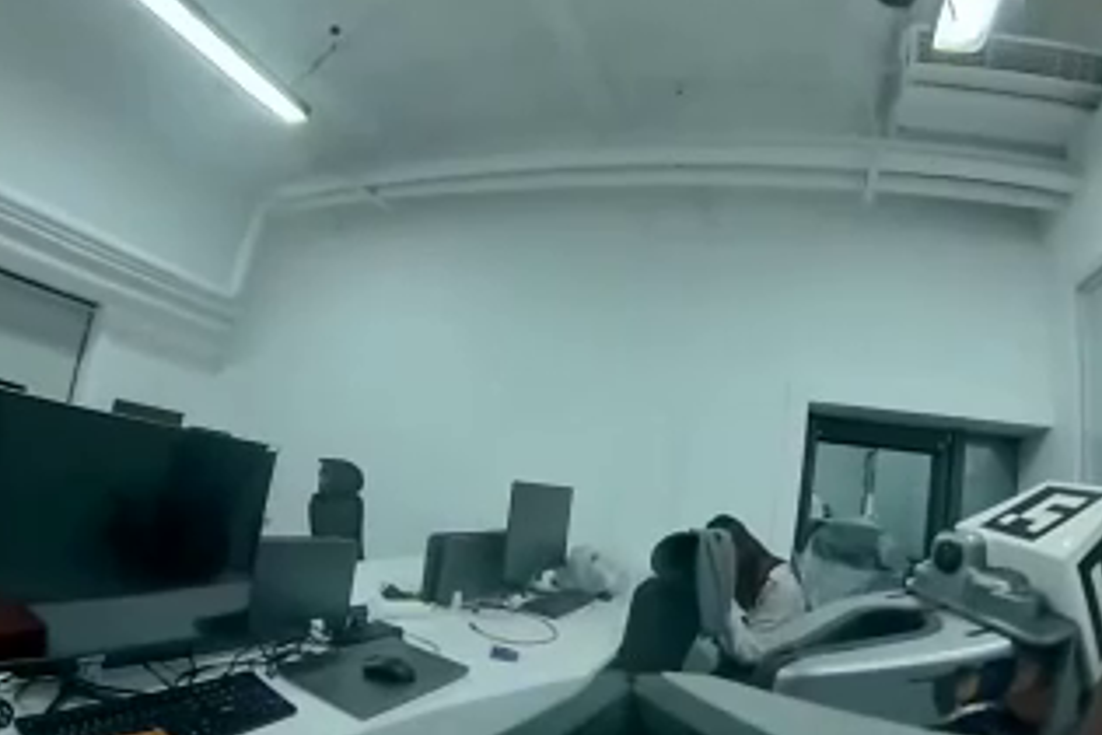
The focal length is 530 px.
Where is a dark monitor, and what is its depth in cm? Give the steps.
Pixel: (537, 533)
Endpoints: (532, 578), (542, 484)
Apparent size = sqrt((542 - 532)^2 + (578 - 484)^2) = 95 px
Physical size: about 39.6 cm
Distance = focal length * physical size / apparent size = 530 * 39.6 / 95 = 220.9 cm
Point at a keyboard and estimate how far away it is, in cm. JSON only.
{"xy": [201, 712], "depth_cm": 64.4}
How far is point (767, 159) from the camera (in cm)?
232.6
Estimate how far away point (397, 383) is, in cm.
318.1
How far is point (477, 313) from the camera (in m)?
3.10
